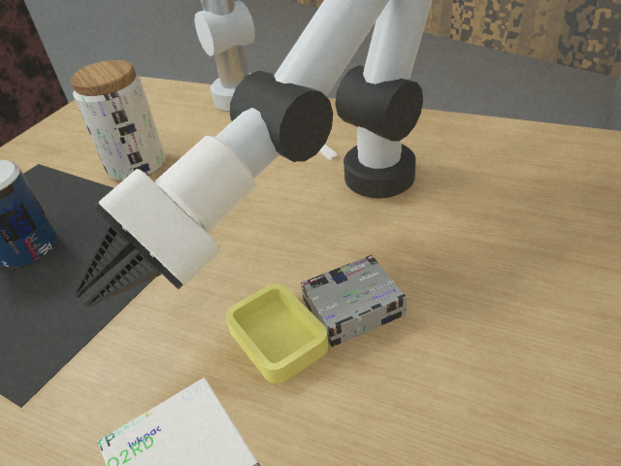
| further back: the jar located at [118, 117] or the tray located at [277, 332] | jar |
| further back: the spot at [456, 419] or the box located at [353, 299] | box located at [353, 299] |
| camera depth of the spot at [341, 127] (cm) | 80 |
| the spot at [250, 257] distance to camera (cm) | 60 |
| the spot at [108, 135] camera range (cm) | 69 |
| farther from lens, the spot at [169, 438] or the spot at [533, 438] | spot at [533, 438] |
| measured distance the tray located at [277, 332] to the jar located at [118, 117] (cm) | 37 |
